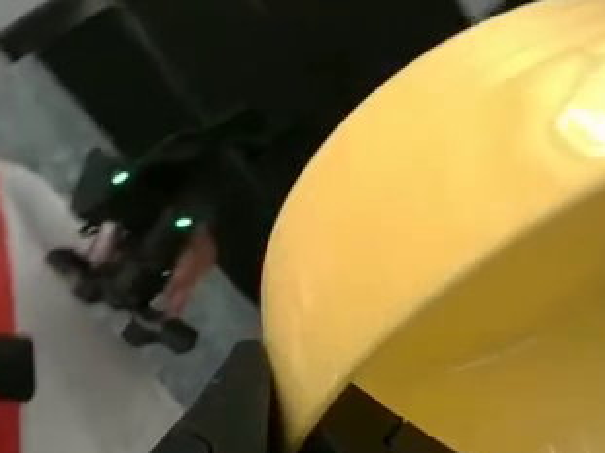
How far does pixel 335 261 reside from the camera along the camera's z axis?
3.36 inches

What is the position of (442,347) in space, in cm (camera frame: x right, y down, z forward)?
(3.3, 2.9, 15.3)

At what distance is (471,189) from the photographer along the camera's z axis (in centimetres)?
7.6

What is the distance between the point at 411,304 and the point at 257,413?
23mm

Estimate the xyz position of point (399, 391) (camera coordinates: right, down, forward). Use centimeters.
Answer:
(2.2, 3.8, 14.8)

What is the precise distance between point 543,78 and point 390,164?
0.068 ft

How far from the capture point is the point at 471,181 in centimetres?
7.7

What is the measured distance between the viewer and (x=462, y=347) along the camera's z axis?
155mm

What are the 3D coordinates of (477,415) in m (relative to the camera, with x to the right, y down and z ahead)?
(0.041, 0.045, 0.153)

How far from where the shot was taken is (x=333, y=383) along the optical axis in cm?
7.6

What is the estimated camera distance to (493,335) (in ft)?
0.515

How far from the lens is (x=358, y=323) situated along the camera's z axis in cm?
7.6

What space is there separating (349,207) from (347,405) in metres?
0.027

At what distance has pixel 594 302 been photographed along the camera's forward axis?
0.158 m

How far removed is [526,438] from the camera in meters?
0.153

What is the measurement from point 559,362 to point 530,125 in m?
0.100
